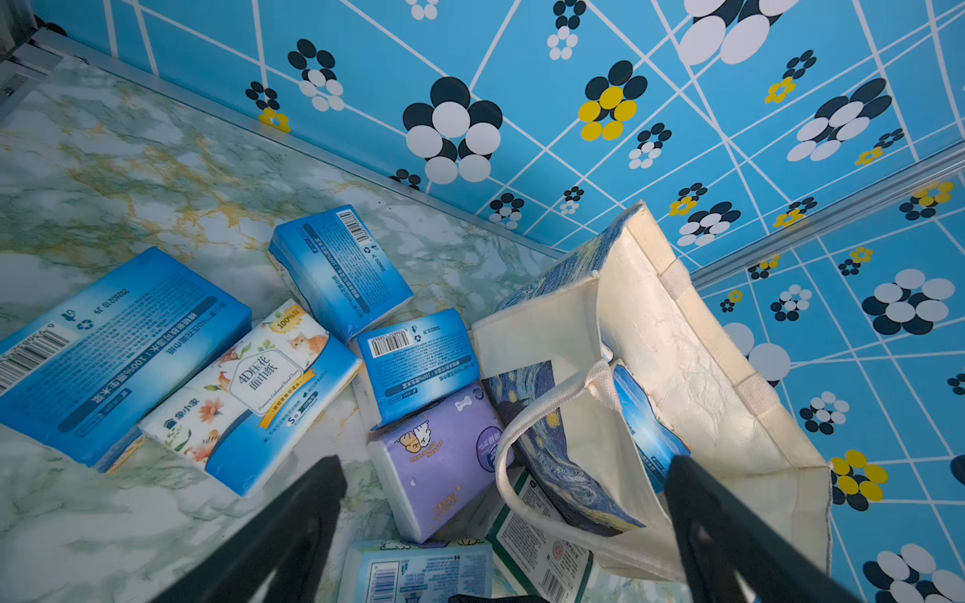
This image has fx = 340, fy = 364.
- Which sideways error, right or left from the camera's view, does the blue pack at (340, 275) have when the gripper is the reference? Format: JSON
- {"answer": "left"}
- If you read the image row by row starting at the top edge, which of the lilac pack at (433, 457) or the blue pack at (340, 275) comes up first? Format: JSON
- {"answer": "the blue pack"}
